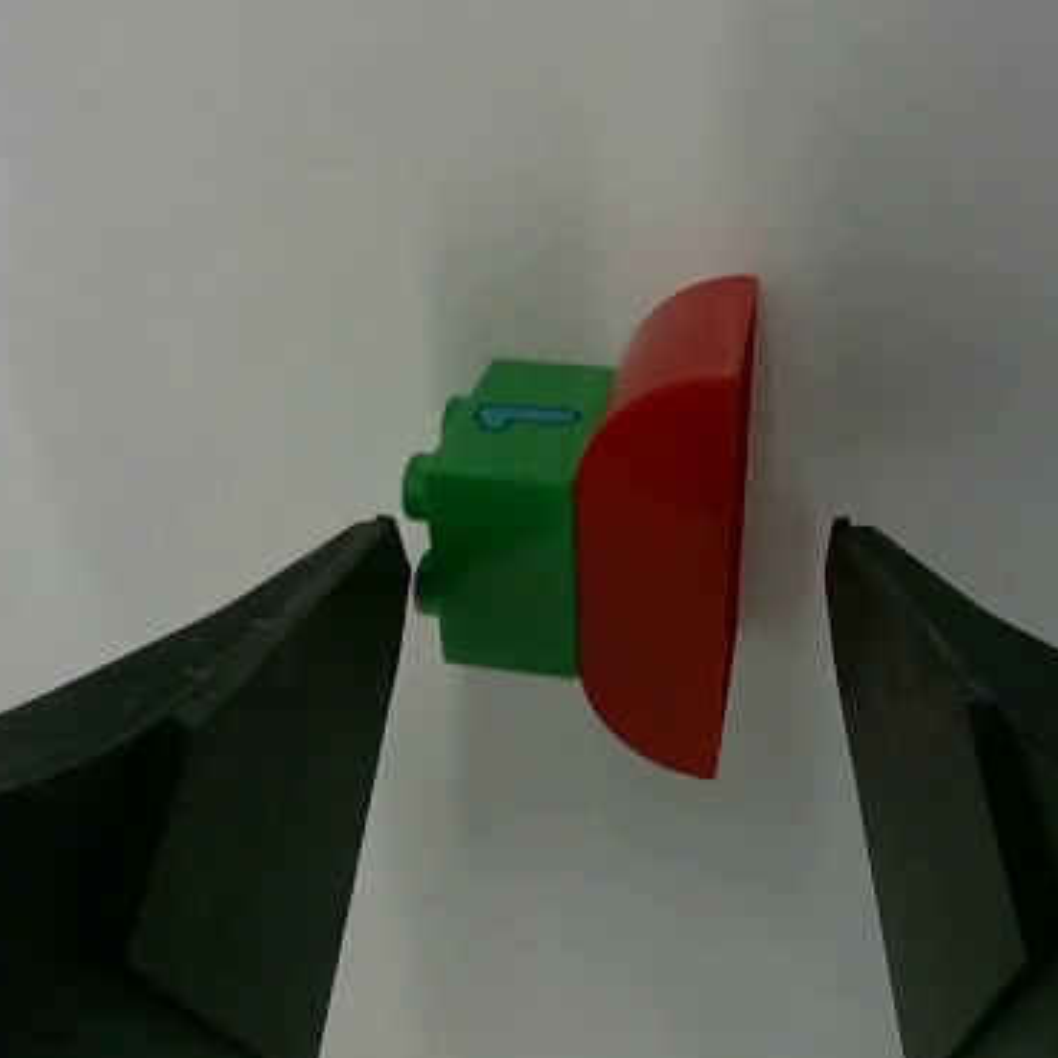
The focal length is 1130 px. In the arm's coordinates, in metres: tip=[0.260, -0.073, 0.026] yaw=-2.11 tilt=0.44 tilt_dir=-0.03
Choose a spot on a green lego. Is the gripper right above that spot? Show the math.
Green lego: at (495, 495)
Going straight down, the gripper lands at: (612, 552)
Gap right in the picture ≈ -0.012 m
Gap up in the picture ≈ 0.013 m
Picture right, in the arm's axes = (cos(yaw), sin(yaw)) = (cos(-2.11), sin(-2.11)) = (-0.513, -0.858)
Picture up, in the arm's axes = (-sin(yaw), cos(yaw)) = (0.858, -0.513)
Move = gap right · picture right + gap up · picture up = -0.012 · (-0.513, -0.858) + 0.013 · (0.858, -0.513) = (0.017, 0.004) m
Target = tip + move = (0.260, -0.073) + (0.017, 0.004) = (0.277, -0.069) m
Length of the move = √(0.017² + 0.004²) = 0.017 m
Lined up (within 0.02 m)? 0.017 < 0.02, so yes
